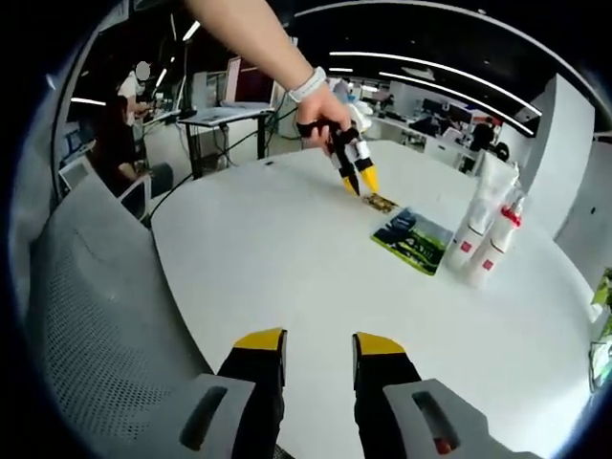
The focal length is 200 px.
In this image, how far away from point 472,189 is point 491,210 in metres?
0.599

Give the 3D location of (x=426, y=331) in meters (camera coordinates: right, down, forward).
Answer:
(0.123, 0.105, 0.190)

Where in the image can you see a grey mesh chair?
(86, 306)

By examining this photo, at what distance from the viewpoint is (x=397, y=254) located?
0.281 meters

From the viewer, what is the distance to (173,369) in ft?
0.411

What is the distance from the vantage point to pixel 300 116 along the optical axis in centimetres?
29.2

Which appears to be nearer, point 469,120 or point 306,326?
point 306,326

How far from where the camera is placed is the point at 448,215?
407mm

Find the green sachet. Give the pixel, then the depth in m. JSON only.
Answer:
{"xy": [413, 240], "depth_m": 0.307}

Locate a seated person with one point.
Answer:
(120, 134)

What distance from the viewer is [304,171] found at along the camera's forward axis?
476 mm

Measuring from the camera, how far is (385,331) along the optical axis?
191mm

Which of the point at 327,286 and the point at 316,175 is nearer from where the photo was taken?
the point at 327,286

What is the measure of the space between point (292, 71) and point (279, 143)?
320.4cm

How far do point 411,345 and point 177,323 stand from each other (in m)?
0.255

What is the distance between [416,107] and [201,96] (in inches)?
204.54

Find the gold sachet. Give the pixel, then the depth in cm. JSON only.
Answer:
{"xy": [380, 202], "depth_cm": 39.7}

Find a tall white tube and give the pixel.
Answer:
[492,186]

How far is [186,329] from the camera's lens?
166 millimetres

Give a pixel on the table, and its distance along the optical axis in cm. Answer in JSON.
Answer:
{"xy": [268, 249], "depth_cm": 26.7}

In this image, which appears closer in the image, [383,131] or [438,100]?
[383,131]

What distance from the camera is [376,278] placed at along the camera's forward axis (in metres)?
0.247

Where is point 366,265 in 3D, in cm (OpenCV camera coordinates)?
(6.4, 3.5, 26.2)
